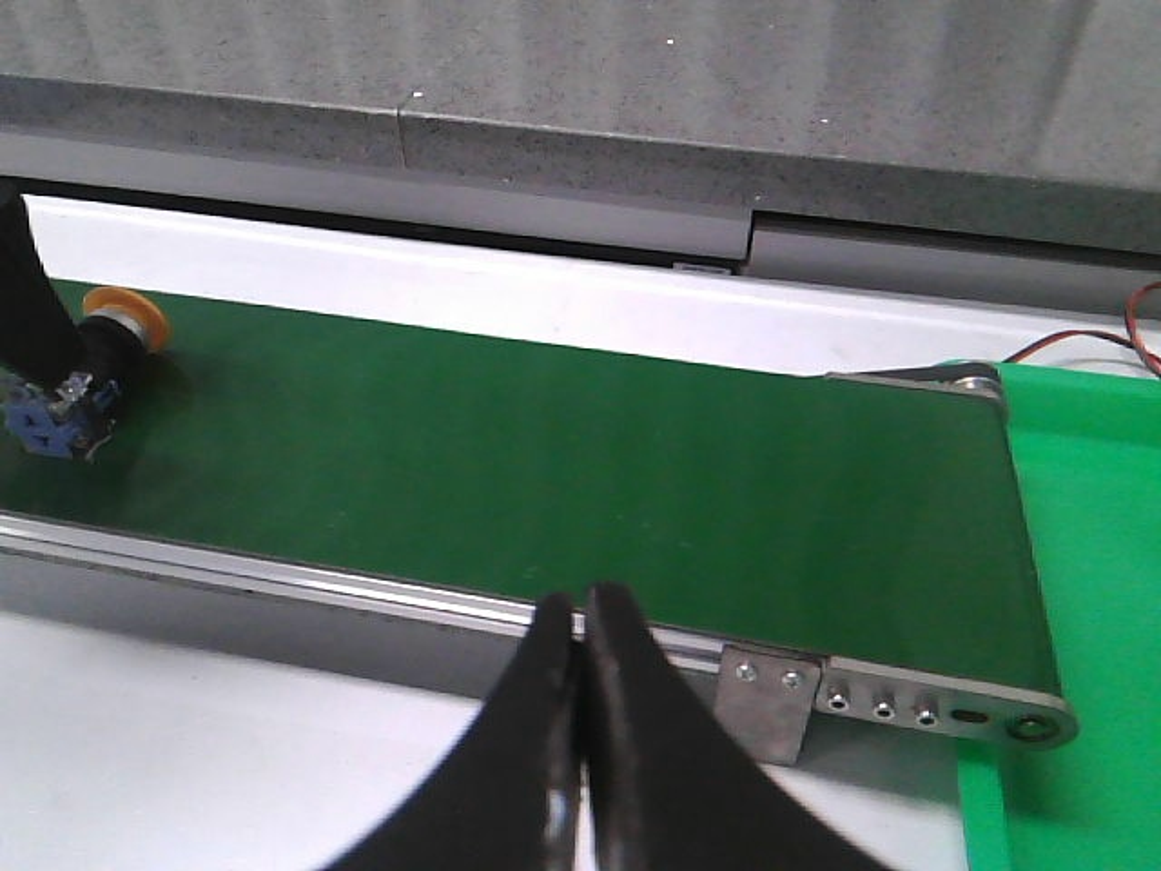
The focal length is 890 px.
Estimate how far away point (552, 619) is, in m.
0.102
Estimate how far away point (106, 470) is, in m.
0.363
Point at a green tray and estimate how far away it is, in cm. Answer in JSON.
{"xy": [1078, 806], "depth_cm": 32.9}
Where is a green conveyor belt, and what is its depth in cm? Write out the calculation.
Position in the image: (804, 512)
Endpoints: (136, 393), (1026, 547)
Apparent size = √((1026 − 136)² + (547 − 393)²) = 903 px
True size ≈ 37.2 cm
Depth = focal length × true size ÷ apparent size = 890 × 37.2 ÷ 903 = 36.7 cm
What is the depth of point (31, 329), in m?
0.326
